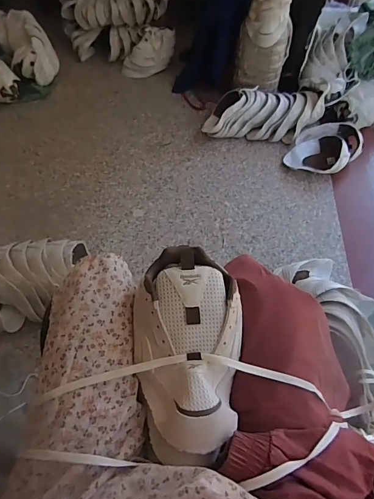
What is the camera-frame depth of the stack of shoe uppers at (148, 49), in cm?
154.6
